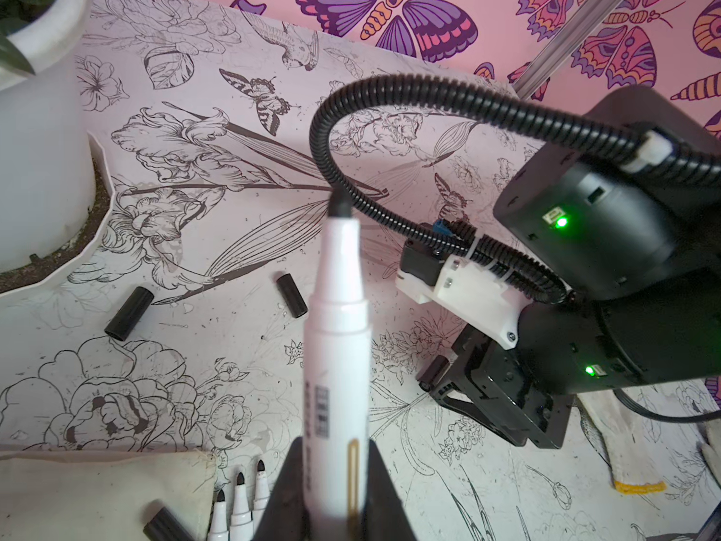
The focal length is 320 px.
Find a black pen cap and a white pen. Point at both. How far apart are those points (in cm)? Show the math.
Black pen cap: pixel (137, 302), depth ≈ 22.1 cm
White pen: pixel (336, 332), depth ≈ 5.8 cm
Gap across the image ≈ 13.4 cm
Depth gap = 22.1 - 5.8 = 16.3 cm
Distance = √(gap across the image² + depth gap²) = √(13.4² + 16.3²) = 21.1 cm
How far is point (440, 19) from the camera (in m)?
0.540
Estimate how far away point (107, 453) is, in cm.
18.9
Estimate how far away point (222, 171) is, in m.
0.307
